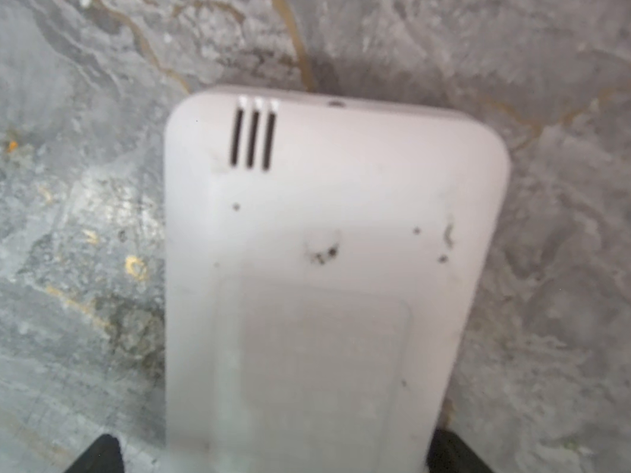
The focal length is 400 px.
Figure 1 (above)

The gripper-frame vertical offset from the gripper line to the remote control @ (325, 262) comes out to 2.1 in up.
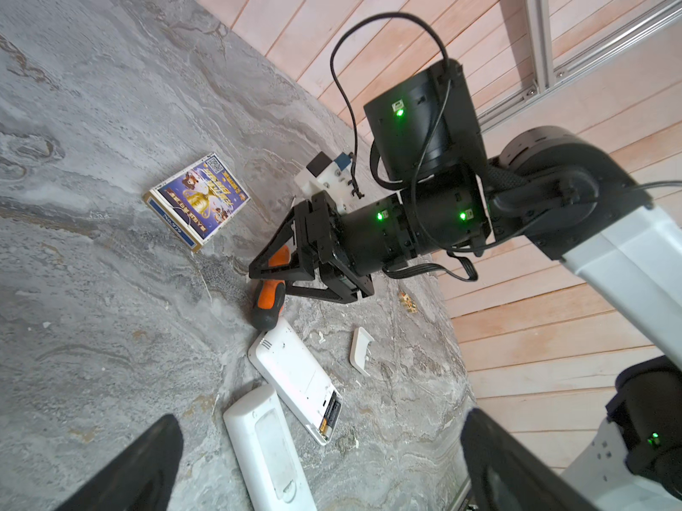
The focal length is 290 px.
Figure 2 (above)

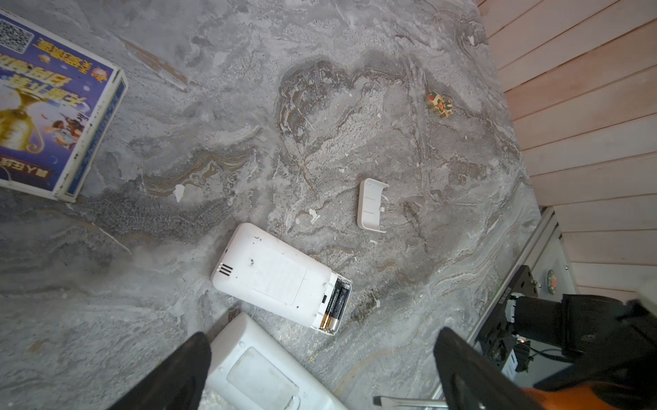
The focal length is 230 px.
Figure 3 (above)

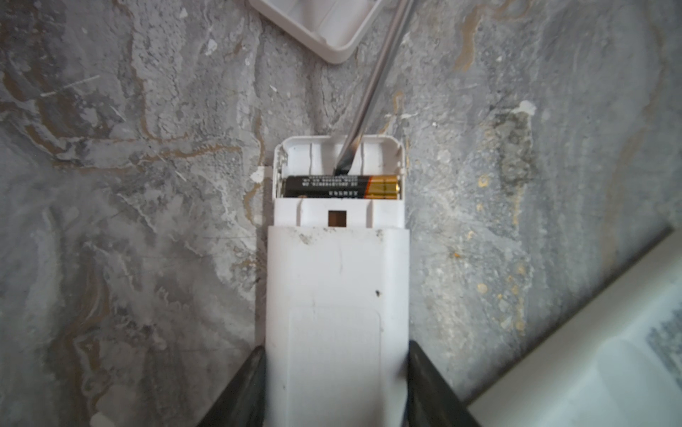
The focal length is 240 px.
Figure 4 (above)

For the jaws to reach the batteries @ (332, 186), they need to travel 0.0 in right, 2.3 in up and 1.0 in forward.
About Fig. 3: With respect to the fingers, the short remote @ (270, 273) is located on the left.
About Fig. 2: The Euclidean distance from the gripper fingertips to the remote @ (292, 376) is 7.7 in.
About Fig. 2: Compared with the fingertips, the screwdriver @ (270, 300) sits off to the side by 1.8 in left.
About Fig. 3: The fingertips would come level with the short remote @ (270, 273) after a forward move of 3.5 in.
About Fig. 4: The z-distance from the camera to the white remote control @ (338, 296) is 3.3 in.
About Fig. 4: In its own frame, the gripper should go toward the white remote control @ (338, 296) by 0.1 in right and 1.1 in up.
